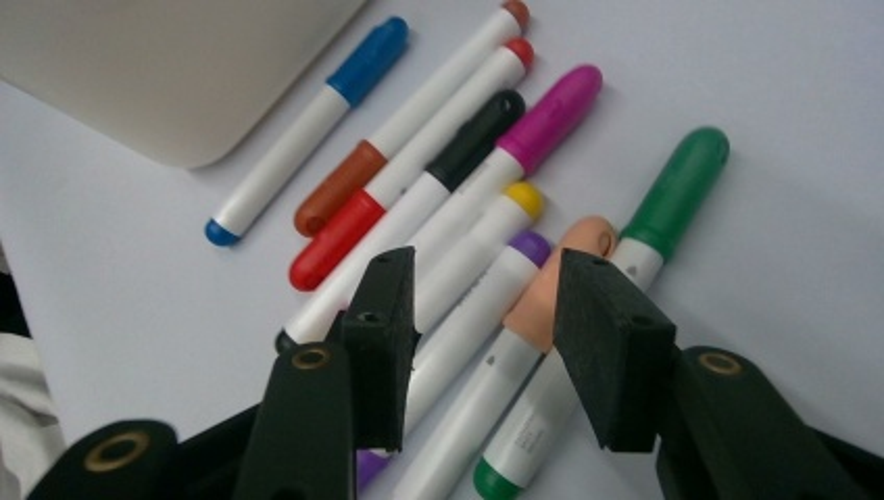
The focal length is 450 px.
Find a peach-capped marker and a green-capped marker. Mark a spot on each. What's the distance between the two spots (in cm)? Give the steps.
Peach-capped marker: at (534, 307), depth ≈ 14.6 cm
Green-capped marker: at (672, 192), depth ≈ 14.3 cm
Offset in the image plane ≈ 5.7 cm
Depth offset = 14.6 − 14.3 = 0.3 cm
Total distance = √(offset in the image plane² + depth offset²) = √(5.7² + 0.3²) = 5.7 cm
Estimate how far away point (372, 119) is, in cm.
21.3
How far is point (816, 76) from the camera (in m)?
0.155
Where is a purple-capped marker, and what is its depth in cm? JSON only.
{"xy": [490, 286], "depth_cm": 15.4}
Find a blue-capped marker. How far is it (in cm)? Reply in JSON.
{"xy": [313, 115], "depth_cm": 20.9}
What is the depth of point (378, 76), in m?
0.216
